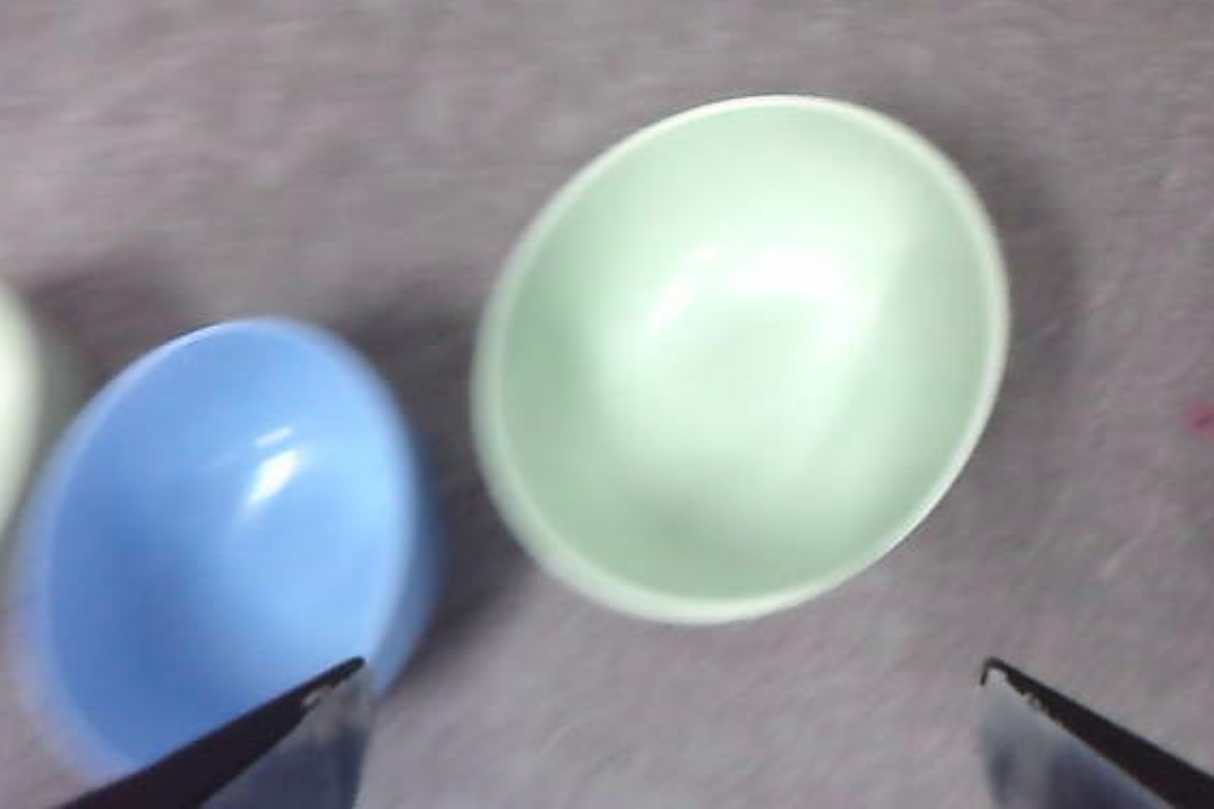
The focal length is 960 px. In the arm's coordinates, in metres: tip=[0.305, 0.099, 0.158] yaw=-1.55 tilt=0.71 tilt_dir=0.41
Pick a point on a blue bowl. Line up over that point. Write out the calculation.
Blue bowl: at (217, 533)
Where the gripper would land: (838, 731)
Gap right in the picture ≈ -0.212 m
Gap up in the picture ≈ 0.068 m
Picture right, in the arm's axes = (cos(yaw), sin(yaw)) = (cos(-1.55), sin(-1.55)) = (0.021, -1.000)
Picture up, in the arm's axes = (-sin(yaw), cos(yaw)) = (1.000, 0.021)
Move = gap right × picture right + gap up × picture up = -0.212 × (0.021, -1.000) + 0.068 × (1.000, 0.021) = (0.064, 0.213) m
New position = tip + move = (0.305, 0.099) + (0.064, 0.213) = (0.369, 0.312) m
Distance to move = √(0.064² + 0.213²) = 0.222 m
Lined up already (within 0.02 m)? 0.222 ≥ 0.02, so no
